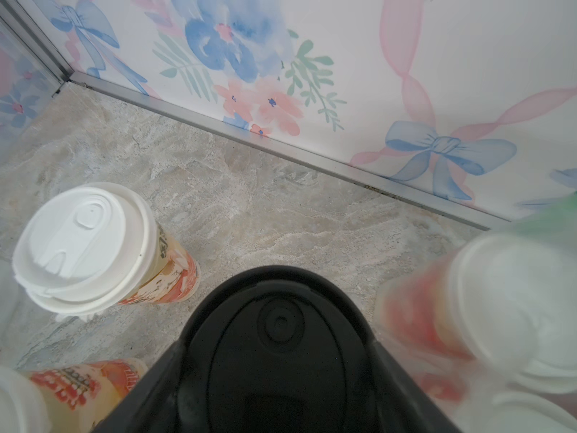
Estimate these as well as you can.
Q1. What distance separates the cream-printed white-lidded cup at x=89, y=247 from the camera, in cm? Just the number. It may not be in the frame, in which case answer None.
A1. 15.6

Q2. Which has more distance from the camera: pixel x=407, y=217 or pixel x=78, y=257?
A2. pixel x=407, y=217

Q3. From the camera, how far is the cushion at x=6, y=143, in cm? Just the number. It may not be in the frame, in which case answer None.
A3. None

